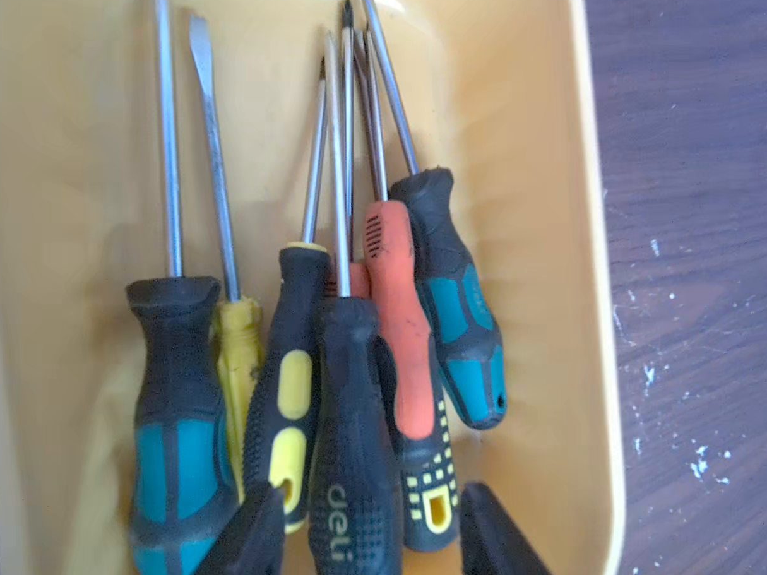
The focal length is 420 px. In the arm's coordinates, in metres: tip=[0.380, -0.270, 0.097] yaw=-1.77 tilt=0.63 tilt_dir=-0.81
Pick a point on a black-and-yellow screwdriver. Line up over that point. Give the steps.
Black-and-yellow screwdriver: pixel (283, 413)
Where the gripper would land: (335, 448)
Error right in the picture: about -0.011 m
Error up in the picture: about 0.006 m
Picture right, in the arm's axes = (cos(yaw), sin(yaw)) = (cos(-1.77), sin(-1.77)) = (-0.198, -0.980)
Picture up, in the arm's axes = (-sin(yaw), cos(yaw)) = (0.980, -0.198)
Move = error right * picture right + error up * picture up = -0.011 * (-0.198, -0.980) + 0.006 * (0.980, -0.198) = (0.008, 0.010) m
Goal = tip + move = (0.380, -0.270) + (0.008, 0.010) = (0.388, -0.260) m
Distance to move = sqrt(0.008^2 + 0.010^2) = 0.013 m
Lined up to begin with (within 0.02 m)? 0.013 < 0.02, so yes
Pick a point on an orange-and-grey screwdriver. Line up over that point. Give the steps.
Orange-and-grey screwdriver: pixel (418, 408)
Where the gripper would land: (335, 448)
Error right in the picture: about 0.028 m
Error up in the picture: about 0.005 m
Picture right, in the arm's axes = (cos(yaw), sin(yaw)) = (cos(-1.77), sin(-1.77)) = (-0.198, -0.980)
Picture up, in the arm's axes = (-sin(yaw), cos(yaw)) = (0.980, -0.198)
Move = error right * picture right + error up * picture up = 0.028 * (-0.198, -0.980) + 0.005 * (0.980, -0.198) = (-0.001, -0.028) m
Goal = tip + move = (0.380, -0.270) + (-0.001, -0.028) = (0.379, -0.298) m
Distance to move = sqrt((-0.001)^2 + (-0.028)^2) = 0.028 m
Lined up to begin with (within 0.02 m)? 0.028 >= 0.02, so no
